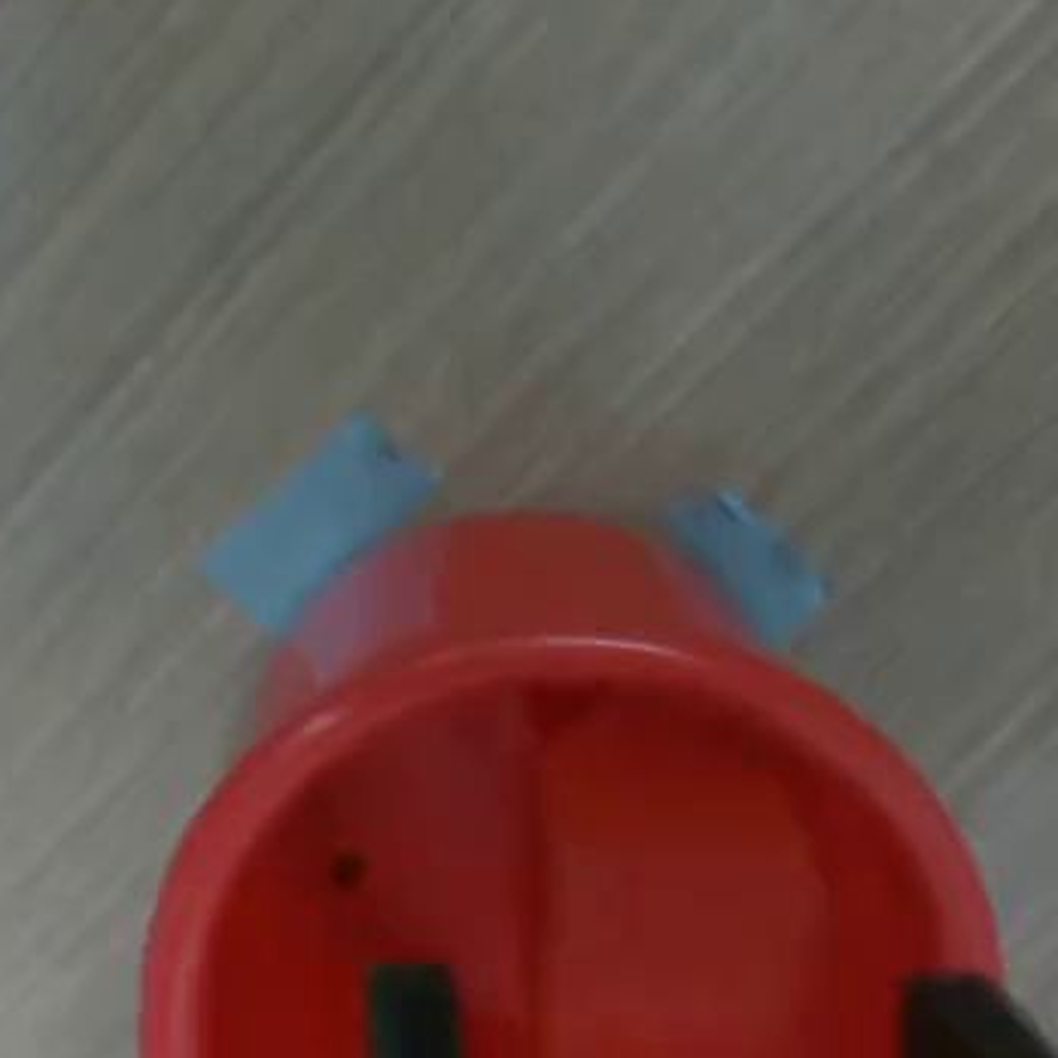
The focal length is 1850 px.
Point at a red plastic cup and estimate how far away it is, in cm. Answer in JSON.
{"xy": [530, 776], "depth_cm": 27.1}
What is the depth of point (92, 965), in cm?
29.0
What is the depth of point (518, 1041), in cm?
27.0
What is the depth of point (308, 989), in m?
0.25
